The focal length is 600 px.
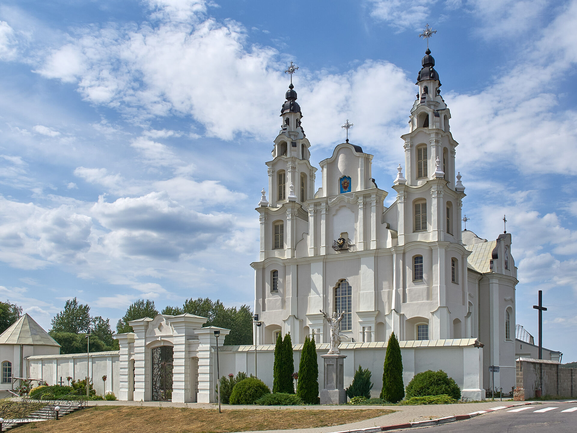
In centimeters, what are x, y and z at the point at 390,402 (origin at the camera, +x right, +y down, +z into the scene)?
(458, 831, 2681)

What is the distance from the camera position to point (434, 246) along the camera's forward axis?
36906 mm

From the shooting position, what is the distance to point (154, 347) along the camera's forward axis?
33406mm

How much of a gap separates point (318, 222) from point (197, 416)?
19.7 meters

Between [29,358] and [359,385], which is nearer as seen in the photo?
[359,385]

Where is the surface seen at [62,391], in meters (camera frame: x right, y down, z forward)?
(-14.04, 10.82, 37.12)

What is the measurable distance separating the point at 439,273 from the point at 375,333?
5701mm

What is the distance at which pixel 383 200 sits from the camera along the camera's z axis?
40688 millimetres

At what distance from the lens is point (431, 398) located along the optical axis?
81.8 ft

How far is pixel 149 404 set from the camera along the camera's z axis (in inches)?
1208

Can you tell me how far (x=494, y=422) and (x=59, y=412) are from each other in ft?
74.9

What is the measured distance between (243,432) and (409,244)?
20149 millimetres

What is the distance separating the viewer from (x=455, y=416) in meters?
19.5

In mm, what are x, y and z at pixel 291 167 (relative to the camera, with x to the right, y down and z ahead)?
(262, -3706, 45438)

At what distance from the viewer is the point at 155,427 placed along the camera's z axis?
25.0 meters

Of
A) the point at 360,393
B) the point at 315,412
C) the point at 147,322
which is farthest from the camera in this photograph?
the point at 147,322

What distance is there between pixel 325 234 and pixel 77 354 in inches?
718

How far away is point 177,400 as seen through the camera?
31172 millimetres

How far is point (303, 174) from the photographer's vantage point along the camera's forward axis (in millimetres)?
47250

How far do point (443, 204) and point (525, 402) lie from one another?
1554 centimetres

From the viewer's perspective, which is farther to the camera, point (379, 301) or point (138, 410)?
point (379, 301)

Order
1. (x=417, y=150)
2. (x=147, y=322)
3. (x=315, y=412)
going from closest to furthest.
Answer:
(x=315, y=412)
(x=147, y=322)
(x=417, y=150)

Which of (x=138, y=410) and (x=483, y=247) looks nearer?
(x=138, y=410)
